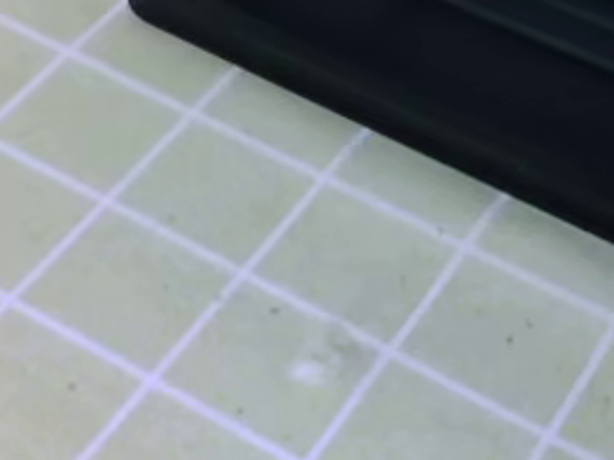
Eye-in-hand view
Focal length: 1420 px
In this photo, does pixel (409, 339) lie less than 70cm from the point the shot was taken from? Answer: Yes.
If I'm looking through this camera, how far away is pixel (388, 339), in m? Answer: 0.380m.
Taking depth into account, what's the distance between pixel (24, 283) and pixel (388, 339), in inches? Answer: 3.9in.
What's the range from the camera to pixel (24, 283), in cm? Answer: 39.3cm.
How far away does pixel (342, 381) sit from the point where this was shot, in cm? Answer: 37.3cm.
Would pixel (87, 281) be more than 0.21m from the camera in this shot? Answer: Yes.
